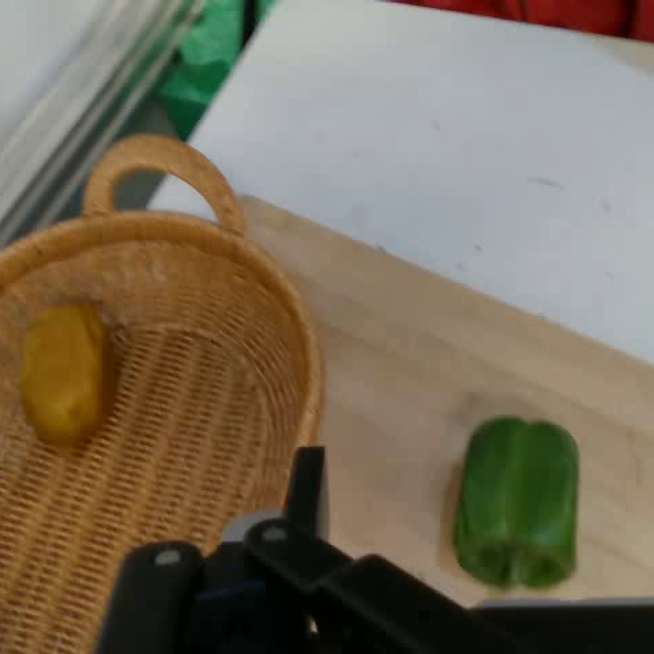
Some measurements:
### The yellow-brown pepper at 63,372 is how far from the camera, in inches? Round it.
19 inches.

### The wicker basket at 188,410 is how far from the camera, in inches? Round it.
21 inches.

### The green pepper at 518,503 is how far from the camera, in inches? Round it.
16 inches.

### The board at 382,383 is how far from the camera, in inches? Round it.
21 inches.

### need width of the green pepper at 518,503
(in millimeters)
59 millimeters.

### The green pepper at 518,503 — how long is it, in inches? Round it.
4 inches.

